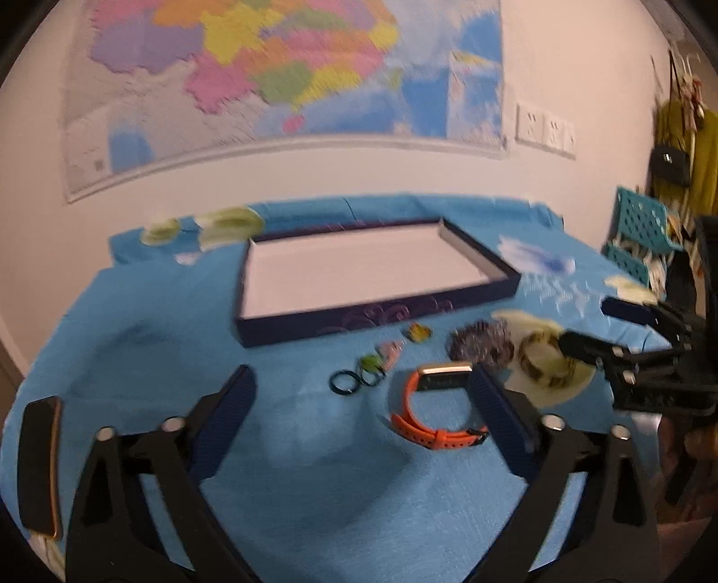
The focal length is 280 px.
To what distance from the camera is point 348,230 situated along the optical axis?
15.30 inches

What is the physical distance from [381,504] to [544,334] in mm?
221

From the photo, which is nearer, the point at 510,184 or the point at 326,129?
the point at 326,129

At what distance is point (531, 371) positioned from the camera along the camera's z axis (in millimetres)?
198

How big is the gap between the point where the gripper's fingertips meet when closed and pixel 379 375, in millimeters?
80

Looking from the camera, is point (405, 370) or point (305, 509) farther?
point (405, 370)

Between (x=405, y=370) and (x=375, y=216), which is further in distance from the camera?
(x=375, y=216)

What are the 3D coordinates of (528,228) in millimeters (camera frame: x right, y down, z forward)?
(364, -130, 510)

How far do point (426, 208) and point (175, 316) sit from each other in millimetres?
439

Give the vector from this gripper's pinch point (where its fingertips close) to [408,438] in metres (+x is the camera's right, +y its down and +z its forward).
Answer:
(0.030, 0.061, 0.025)

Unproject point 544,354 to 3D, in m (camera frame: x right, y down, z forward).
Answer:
(0.172, 0.061, 0.214)

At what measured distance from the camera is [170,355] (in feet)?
0.656

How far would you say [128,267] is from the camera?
0.337 metres

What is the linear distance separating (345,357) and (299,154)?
13.79 inches

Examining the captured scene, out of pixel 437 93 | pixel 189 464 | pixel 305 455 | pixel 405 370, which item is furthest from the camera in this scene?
pixel 437 93

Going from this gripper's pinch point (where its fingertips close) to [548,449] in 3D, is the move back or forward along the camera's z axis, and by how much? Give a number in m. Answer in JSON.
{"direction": "back", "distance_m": 0.079}

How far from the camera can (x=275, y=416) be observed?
16.7cm

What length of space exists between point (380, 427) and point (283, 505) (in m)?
0.082

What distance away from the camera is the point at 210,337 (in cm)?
22.6

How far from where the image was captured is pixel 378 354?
0.222 meters

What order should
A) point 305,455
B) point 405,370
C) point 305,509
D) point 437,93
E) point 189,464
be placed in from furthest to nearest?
point 437,93
point 405,370
point 305,455
point 305,509
point 189,464

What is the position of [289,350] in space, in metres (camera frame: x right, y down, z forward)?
(-0.060, 0.051, 0.222)

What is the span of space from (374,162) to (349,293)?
27.4 cm

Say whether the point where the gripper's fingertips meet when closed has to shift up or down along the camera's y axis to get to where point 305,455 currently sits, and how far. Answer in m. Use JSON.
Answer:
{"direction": "down", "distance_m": 0.067}

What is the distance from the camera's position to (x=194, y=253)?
1.221ft

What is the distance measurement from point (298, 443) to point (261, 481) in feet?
0.118

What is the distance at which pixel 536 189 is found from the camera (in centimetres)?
54.5
